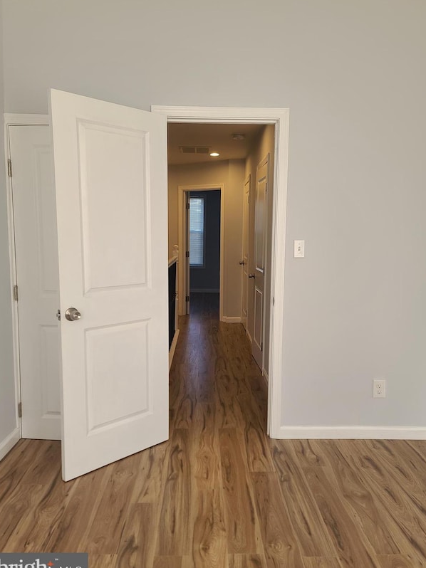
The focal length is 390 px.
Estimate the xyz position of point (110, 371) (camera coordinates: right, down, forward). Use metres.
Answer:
(-0.60, 0.51, 2.29)

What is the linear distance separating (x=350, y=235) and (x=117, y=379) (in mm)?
1707

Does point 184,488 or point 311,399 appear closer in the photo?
point 184,488

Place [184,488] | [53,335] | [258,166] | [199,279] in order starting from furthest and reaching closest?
[199,279], [258,166], [53,335], [184,488]

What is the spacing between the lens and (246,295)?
5.94 metres

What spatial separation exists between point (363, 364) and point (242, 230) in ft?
12.7

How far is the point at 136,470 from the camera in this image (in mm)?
2266

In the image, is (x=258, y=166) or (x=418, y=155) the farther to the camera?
(x=258, y=166)

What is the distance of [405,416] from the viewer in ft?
8.74

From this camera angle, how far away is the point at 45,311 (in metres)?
2.51

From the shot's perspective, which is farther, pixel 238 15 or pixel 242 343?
pixel 242 343

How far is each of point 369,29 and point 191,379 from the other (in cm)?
304

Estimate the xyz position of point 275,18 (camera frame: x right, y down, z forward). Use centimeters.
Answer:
(38, -161, 237)

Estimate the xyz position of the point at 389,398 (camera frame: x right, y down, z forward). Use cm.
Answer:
(119, 78, 265)

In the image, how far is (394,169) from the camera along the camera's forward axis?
98.1 inches

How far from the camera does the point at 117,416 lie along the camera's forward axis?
234 cm

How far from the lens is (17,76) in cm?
236

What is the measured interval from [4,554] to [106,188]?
5.76 ft

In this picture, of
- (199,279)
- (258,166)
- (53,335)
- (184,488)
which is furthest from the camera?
(199,279)

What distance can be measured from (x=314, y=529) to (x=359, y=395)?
1.05m

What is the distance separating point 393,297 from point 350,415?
0.85 m

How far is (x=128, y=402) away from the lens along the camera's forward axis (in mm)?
2385

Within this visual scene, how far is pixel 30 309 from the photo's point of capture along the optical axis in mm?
2518
